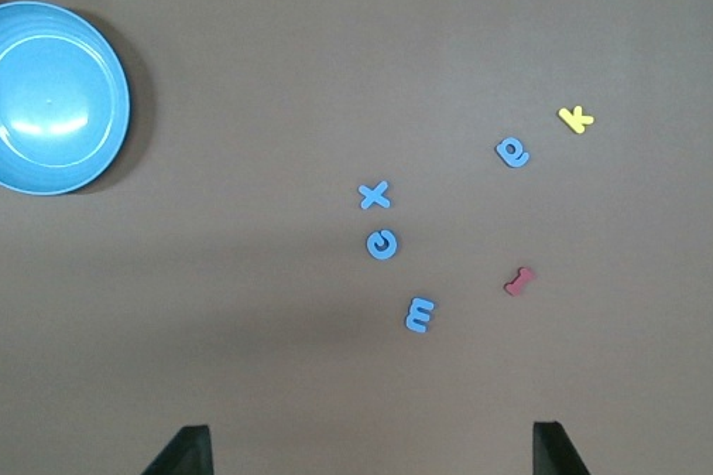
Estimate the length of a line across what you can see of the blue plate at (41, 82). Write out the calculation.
Physical size ≈ 19.6 cm
Opposite edges: (42, 3), (42, 194)
Size in the image = 194 - 3 = 191 px
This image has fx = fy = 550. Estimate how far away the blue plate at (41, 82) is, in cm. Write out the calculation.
Distance = focal length * physical size / size in the image = 550 * 19.6 / 191 = 56.4 cm
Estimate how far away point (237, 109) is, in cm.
58.6
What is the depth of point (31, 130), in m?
0.589
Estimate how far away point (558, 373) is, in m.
0.615
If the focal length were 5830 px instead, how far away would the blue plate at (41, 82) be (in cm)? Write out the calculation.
Distance = focal length * physical size / size in the image = 5830 * 19.6 / 191 = 598.3 cm
